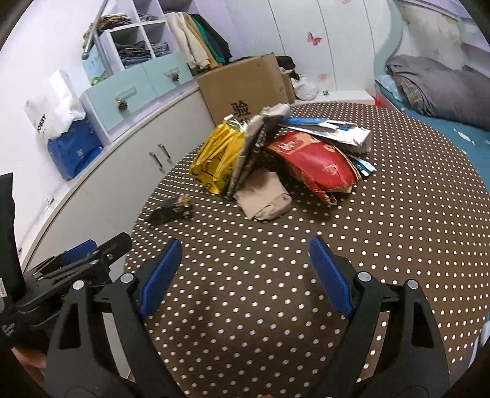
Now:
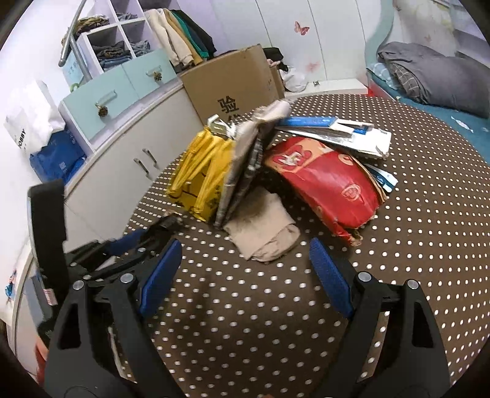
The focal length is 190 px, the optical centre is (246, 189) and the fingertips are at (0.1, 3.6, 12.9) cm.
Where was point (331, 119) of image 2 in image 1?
[322, 119]
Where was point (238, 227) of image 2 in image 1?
[244, 194]
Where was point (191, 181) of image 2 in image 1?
[210, 160]
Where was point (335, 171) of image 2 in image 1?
[320, 155]
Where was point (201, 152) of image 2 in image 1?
[220, 139]
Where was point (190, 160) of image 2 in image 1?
[212, 144]
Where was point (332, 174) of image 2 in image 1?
[317, 157]
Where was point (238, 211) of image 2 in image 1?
[245, 183]
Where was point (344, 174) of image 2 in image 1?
[326, 158]
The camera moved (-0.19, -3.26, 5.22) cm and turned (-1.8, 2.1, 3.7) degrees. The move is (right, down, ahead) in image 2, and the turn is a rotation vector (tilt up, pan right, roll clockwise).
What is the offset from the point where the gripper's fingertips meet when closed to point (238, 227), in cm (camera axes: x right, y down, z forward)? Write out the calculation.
In image 1: (244, 194)
Lens distortion: small
Without the rotation = (244, 194) rotated by (1.8, -2.1, -3.7) degrees = (237, 188)
Shift in y = 188 - 227 = -39 px
Pixels from centre = 188 - 189 = -1 px
Depth = (focal length × move down - pixels from centre × move ahead) / shift = (190 × (-3.26) - (-1) × 5.22) / (-39) = (-619.4 - (-5.22)) / (-39) = -614.18 / (-39) = 15.7 cm
Right of the camera ≈ -0.7 cm
Down from the camera ≈ 3.3 cm
From the fingertips = (right, down, depth) - fingertips = (-0.7, 3.3, 15.7) - (0.1, 3.6, 12.9) = (-0.8, -0.3, 2.8) cm
Between the fingers? no
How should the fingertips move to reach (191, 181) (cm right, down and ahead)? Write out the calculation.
In image 1: (210, 160)
Lens distortion: small
Without the rotation = (210, 160) rotated by (1.8, -2.1, -3.7) degrees = (201, 156)
Shift in y = 156 - 181 = -25 px
Pixels from centre = 156 - 189 = -33 px
Depth = (focal length × move down - pixels from centre × move ahead) / shift = (190 × (-3.26) - (-33) × 5.22) / (-25) = (-619.4 - (-172.26)) / (-25) = -447.14 / (-25) = 17.9 cm
Right of the camera = (x - centre x) × depth / focal length = (191 - 246) × 17.9 / 190 = -5.2 cm
Down from the camera = (y - centre y) × depth / focal length = (181 - 189) × 17.9 / 190 = -0.8 cm
From the fingertips = (right, down, depth) - fingertips = (-5.2, -0.8, 17.9) - (0.1, 3.6, 12.9) = (-5.3, -4.4, 5.0) cm
Between the fingers? no
